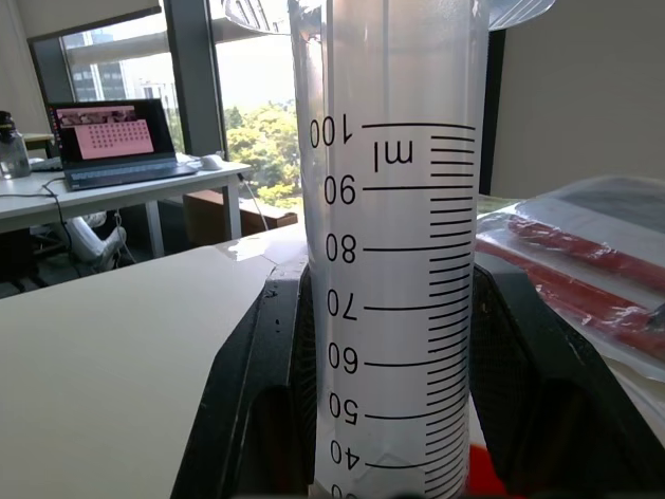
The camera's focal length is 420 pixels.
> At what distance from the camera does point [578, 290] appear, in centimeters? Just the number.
31.3
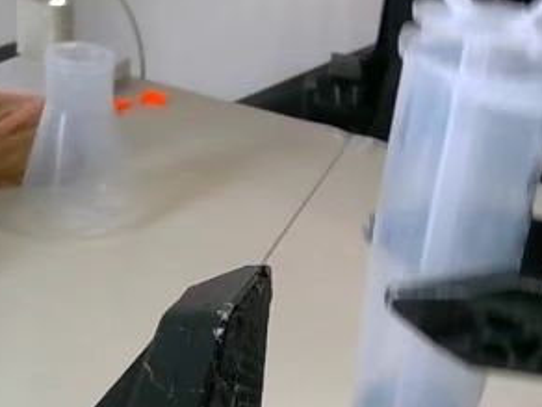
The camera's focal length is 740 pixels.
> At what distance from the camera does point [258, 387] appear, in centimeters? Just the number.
8.9
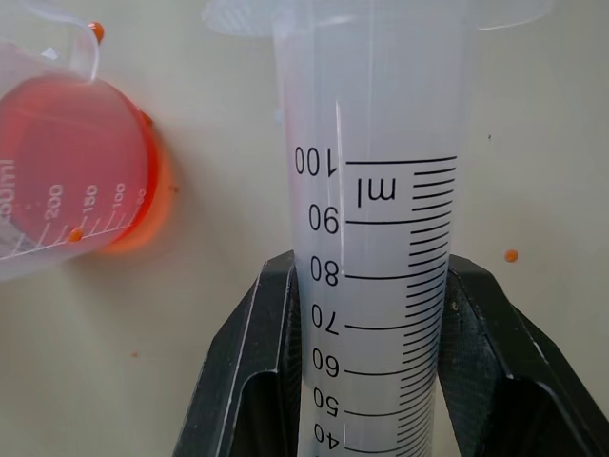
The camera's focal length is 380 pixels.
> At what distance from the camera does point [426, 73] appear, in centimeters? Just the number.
6.2
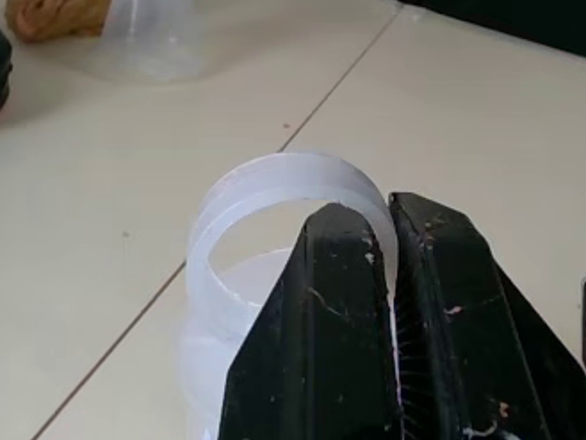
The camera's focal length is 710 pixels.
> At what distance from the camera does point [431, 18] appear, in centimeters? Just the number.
78.9
